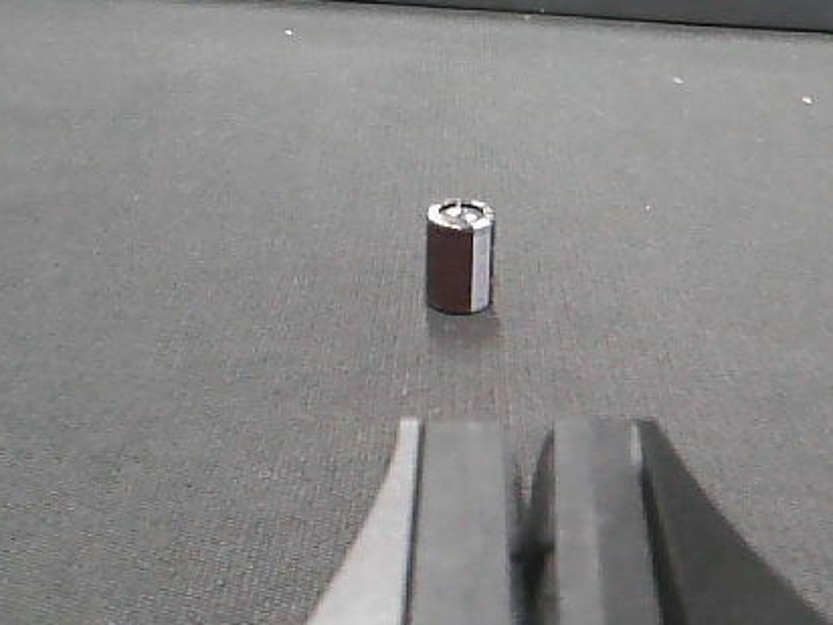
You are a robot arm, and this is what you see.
the cylindrical capacitor located at [461, 259]_width:
3 centimeters
depth at the cylindrical capacitor located at [461, 259]:
42 centimeters
the cylindrical capacitor located at [461, 259] longest dimension:
5 centimeters
